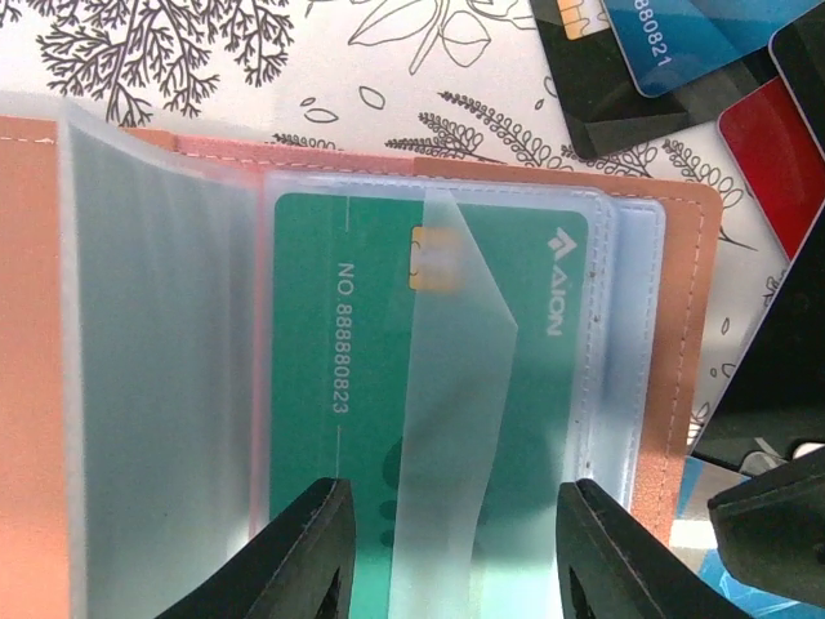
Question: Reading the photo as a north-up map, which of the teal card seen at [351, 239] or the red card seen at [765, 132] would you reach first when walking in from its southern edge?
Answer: the teal card

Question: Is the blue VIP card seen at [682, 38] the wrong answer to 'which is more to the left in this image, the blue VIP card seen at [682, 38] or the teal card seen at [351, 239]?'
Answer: yes

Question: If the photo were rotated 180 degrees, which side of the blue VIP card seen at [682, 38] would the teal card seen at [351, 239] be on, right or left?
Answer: right

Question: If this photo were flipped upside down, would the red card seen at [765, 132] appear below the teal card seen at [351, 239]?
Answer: yes

